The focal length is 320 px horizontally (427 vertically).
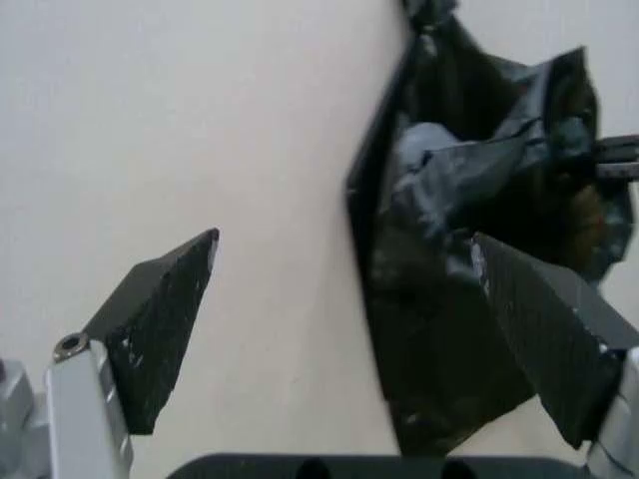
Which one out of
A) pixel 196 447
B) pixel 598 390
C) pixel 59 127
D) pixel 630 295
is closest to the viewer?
pixel 598 390

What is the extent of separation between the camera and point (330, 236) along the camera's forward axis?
0.404 meters

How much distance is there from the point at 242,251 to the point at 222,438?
179 millimetres

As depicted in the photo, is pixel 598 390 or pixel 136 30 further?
pixel 136 30

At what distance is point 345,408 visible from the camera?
451 millimetres

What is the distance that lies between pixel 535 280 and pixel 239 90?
318mm

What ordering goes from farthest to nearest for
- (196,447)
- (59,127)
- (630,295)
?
(630,295), (196,447), (59,127)

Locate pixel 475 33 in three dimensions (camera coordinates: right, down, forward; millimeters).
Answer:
(213, -210, 430)

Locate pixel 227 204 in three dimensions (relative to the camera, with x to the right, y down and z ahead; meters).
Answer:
(-0.101, -0.031, 0.357)

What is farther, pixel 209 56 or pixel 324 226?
pixel 324 226

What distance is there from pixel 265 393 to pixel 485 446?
0.410 metres

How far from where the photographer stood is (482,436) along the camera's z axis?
556 millimetres

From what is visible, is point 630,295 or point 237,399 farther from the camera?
point 630,295

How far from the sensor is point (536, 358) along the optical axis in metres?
0.095

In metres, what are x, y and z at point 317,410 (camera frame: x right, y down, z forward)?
(-0.001, 0.173, 0.436)

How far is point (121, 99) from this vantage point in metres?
0.309

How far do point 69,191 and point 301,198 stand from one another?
233mm

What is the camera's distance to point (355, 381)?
45.0 centimetres

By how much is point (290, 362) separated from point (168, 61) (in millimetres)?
291

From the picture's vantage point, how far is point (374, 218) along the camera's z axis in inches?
15.49

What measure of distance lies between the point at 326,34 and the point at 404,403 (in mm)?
380

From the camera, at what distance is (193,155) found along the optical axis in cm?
33.8

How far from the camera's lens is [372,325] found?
429mm
